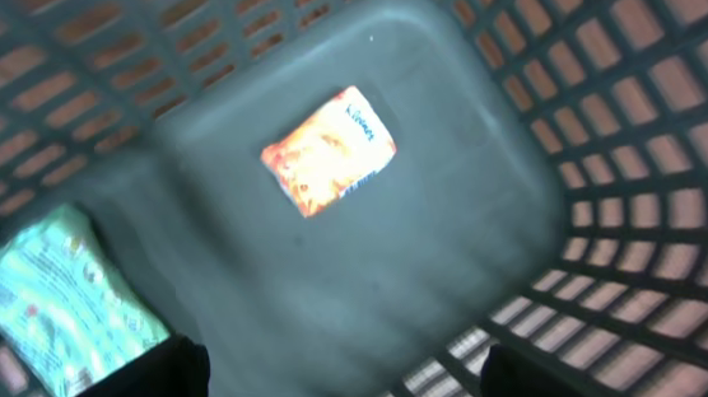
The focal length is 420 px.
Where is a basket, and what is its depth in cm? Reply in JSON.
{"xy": [93, 74], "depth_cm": 19.1}
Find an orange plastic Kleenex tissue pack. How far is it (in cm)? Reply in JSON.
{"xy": [336, 149], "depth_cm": 26.0}
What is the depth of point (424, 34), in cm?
29.8
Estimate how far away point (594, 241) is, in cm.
26.5
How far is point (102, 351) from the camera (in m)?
0.248
